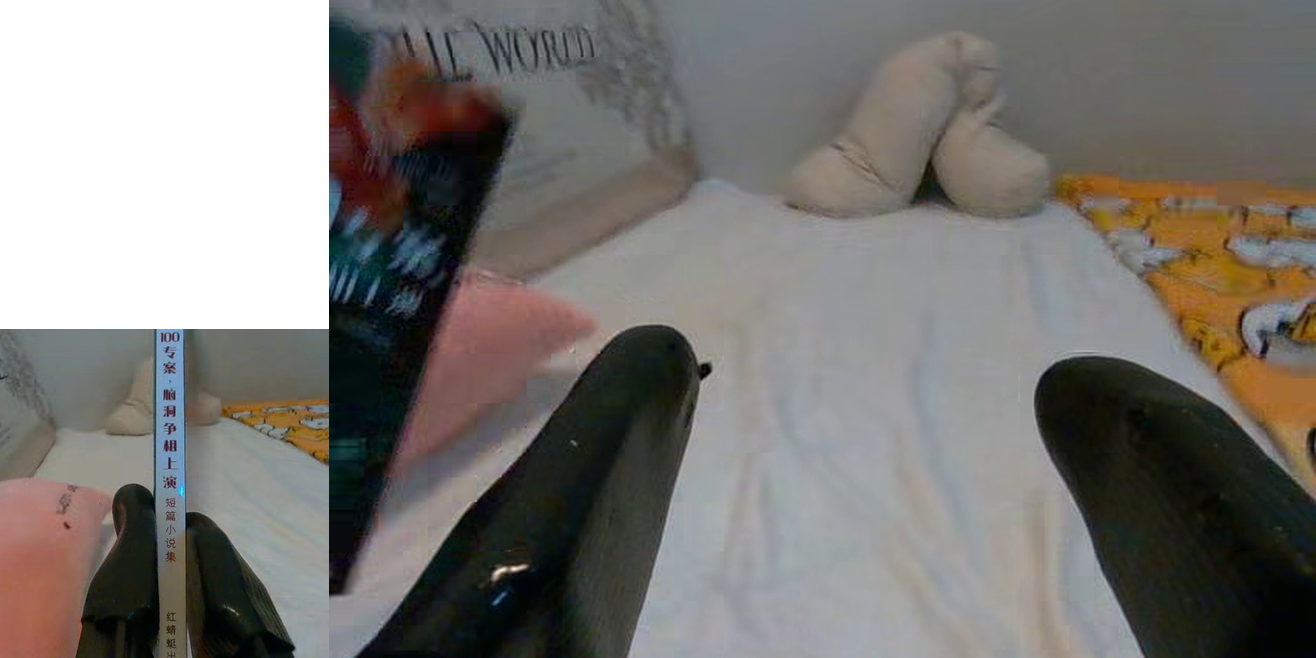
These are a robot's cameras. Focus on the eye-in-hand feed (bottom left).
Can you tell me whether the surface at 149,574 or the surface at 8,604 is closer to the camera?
the surface at 149,574
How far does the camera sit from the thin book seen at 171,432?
85 mm
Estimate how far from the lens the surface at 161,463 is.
84 mm
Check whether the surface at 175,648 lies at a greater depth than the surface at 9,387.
no
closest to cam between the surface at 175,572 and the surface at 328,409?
the surface at 175,572
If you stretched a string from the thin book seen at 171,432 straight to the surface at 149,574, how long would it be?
43 mm
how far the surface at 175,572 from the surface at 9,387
974 mm
